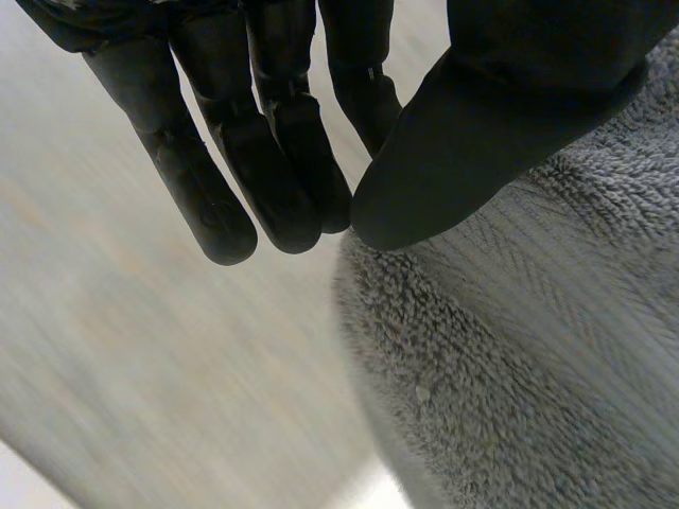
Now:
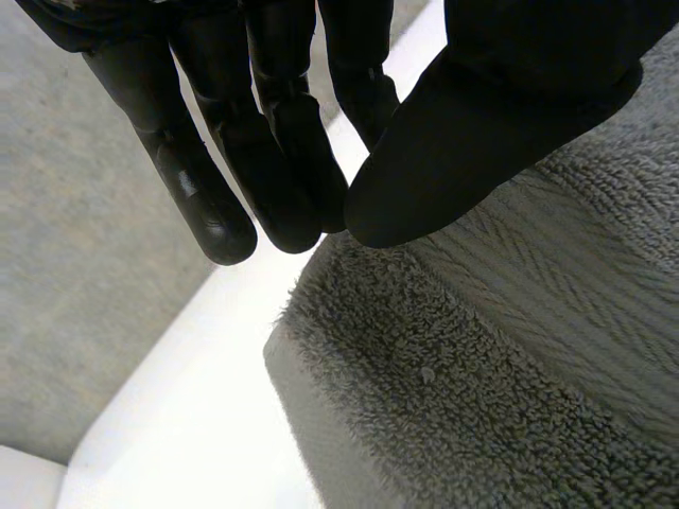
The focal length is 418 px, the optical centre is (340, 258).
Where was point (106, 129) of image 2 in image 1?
[308, 315]
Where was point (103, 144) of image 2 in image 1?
[304, 327]
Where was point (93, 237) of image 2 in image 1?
[284, 402]
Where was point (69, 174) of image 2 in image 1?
[275, 350]
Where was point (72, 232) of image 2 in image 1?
[269, 397]
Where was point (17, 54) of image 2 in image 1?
[259, 262]
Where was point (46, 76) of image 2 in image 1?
[274, 276]
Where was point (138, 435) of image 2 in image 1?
out of view
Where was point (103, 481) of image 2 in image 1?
out of view
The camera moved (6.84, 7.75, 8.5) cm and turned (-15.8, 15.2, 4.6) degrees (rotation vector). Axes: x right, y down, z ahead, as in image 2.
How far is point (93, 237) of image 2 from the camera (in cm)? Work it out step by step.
Same point in image 1: (284, 402)
Lens distortion: small
Corrected for the turn = (284, 402) rotated by (15.8, -15.2, -4.6) degrees = (178, 295)
Disparity in x = 178 - 93 = 85 px
Pixels from centre = 178 - 340 = -162 px
Depth = (focal length × move right - pixels from centre × move ahead) / disparity = (418 × 6.84 - (-162) × 8.5) / 85 = (2859.12 - (-1377)) / 85 = 4236.12 / 85 = 49.8 cm
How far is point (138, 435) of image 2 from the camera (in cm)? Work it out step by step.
Same point in image 1: out of view, so can't triangulate
Depth ≈ 43.7 cm
